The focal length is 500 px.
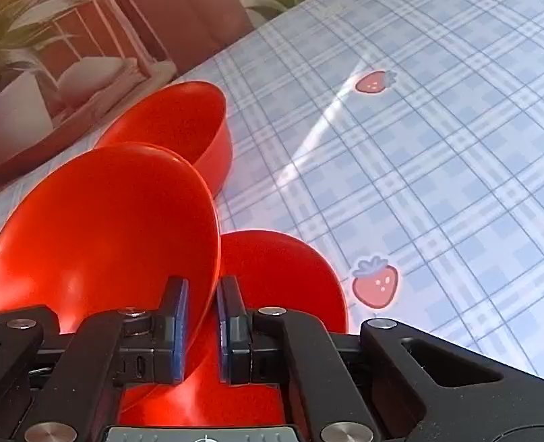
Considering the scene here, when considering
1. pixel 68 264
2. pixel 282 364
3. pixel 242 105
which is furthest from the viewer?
pixel 242 105

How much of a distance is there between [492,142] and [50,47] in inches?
19.36

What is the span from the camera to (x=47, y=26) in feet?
1.67

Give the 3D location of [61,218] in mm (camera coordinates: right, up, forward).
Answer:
(-85, 0, 193)

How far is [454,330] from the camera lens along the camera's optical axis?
8.75 inches

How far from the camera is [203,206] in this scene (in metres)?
0.16

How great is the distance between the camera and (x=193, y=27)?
584mm

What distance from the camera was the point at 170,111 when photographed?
0.37m

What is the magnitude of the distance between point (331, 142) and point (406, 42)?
0.363 ft

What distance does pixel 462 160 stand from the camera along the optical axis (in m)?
0.28

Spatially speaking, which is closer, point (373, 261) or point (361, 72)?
point (373, 261)

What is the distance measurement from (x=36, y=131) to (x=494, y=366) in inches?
24.57

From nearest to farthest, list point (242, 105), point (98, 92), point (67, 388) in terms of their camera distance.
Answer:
point (67, 388) < point (242, 105) < point (98, 92)

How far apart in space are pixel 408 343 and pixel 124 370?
0.171 ft

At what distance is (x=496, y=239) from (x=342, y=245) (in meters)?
0.09

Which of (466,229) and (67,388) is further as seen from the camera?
(466,229)

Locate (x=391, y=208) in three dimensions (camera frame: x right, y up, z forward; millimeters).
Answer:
(68, 6, 280)

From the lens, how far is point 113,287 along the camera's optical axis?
0.644ft

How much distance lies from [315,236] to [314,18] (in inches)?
9.90

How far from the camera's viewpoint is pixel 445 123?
0.982 ft

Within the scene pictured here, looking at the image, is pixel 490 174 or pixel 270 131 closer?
pixel 490 174

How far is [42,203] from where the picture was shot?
18.9 centimetres

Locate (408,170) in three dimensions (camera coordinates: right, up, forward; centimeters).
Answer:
(8.2, 2.8, 29.1)
